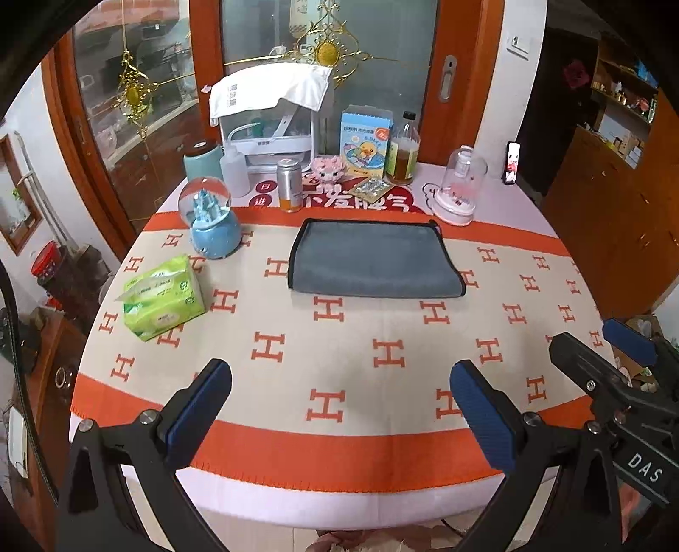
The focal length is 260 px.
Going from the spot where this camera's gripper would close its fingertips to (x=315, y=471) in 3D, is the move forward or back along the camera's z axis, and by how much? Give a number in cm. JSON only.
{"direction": "forward", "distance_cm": 13.4}

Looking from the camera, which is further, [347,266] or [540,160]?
[540,160]

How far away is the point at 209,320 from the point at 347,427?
0.268 meters

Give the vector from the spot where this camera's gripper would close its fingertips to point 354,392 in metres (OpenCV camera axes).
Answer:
(0.022, 0.106, 0.202)

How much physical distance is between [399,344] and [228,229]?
13.99 inches

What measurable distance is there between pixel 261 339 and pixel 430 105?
786mm

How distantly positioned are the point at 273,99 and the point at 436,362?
61.4 cm

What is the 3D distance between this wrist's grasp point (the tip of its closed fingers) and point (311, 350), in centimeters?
24.6

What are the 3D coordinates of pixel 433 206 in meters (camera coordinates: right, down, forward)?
(0.228, -0.195, 0.576)

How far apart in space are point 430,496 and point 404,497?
3.6 centimetres

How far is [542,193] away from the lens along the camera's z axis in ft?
7.071

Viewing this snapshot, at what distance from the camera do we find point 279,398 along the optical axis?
0.322 meters

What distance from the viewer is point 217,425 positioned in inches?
11.43

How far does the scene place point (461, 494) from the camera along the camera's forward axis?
0.239m

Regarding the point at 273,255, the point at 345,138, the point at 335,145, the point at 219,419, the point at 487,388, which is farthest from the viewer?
the point at 335,145

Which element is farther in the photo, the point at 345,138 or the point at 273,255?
the point at 345,138

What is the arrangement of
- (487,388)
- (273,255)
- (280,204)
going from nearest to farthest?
1. (487,388)
2. (273,255)
3. (280,204)

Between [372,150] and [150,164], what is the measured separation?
0.988 m

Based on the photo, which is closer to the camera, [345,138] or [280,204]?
[280,204]

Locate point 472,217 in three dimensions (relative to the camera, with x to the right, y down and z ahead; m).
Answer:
(0.329, -0.172, 0.562)

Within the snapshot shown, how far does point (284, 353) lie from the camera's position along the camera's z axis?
0.363 meters

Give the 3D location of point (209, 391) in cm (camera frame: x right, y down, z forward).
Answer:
(-5.1, 4.1, 8.8)

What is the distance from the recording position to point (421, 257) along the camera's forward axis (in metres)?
0.471

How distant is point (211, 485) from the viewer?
236 mm

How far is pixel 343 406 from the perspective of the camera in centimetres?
32.0

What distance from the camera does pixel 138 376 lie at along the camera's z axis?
314 mm

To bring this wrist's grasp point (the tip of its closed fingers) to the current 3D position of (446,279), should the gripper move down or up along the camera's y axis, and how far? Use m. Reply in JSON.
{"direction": "up", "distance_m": 0.050}
